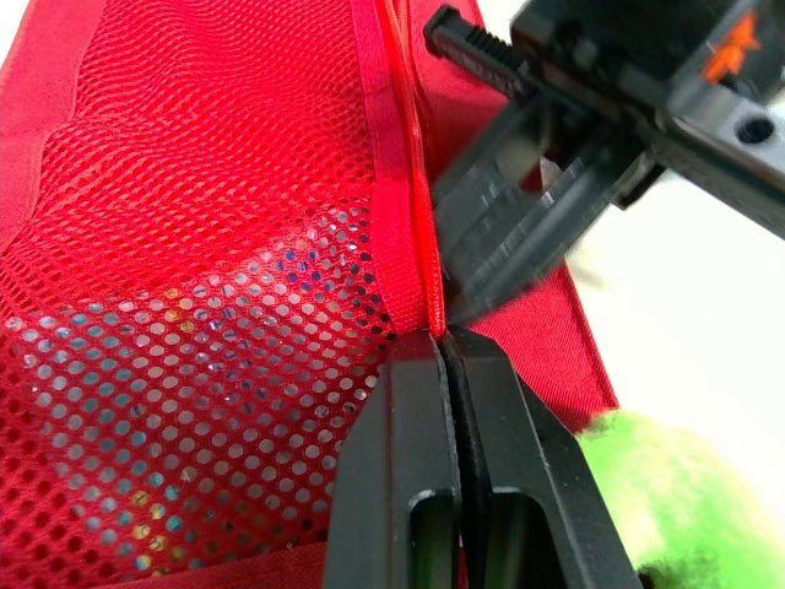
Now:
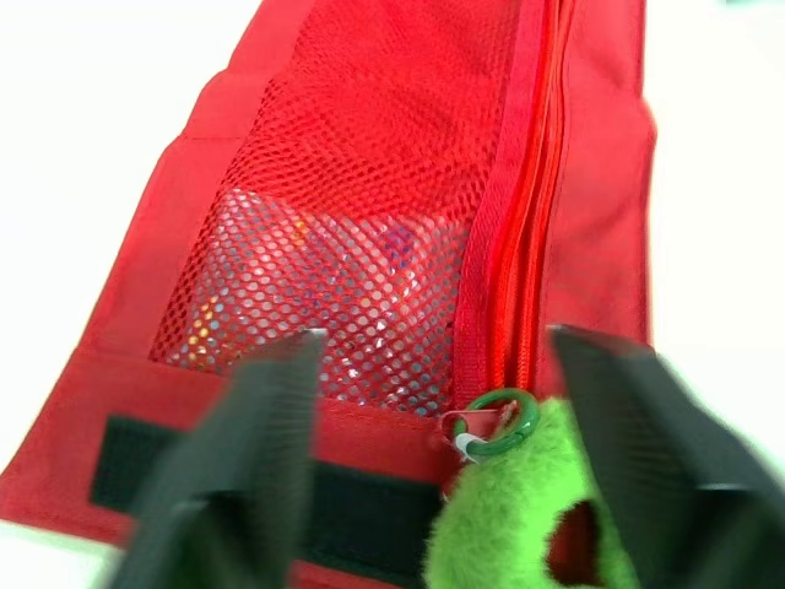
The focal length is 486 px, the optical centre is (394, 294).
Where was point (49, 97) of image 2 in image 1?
out of view
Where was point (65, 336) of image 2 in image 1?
out of view
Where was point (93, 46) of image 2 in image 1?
out of view
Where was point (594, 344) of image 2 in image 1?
on the gripper
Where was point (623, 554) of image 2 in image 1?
on the gripper
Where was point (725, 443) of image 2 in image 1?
on the gripper
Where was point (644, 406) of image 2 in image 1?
on the gripper
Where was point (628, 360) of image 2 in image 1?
on the gripper
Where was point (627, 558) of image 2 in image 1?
on the gripper
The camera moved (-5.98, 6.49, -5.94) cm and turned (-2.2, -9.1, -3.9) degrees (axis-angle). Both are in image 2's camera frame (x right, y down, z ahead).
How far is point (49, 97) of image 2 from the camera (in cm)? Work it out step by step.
In image 1: out of view, so can't triangulate
Estimated depth ≈ 22.4 cm
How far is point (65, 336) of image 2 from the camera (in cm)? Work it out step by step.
In image 1: out of view, so can't triangulate
Estimated depth ≈ 16.5 cm
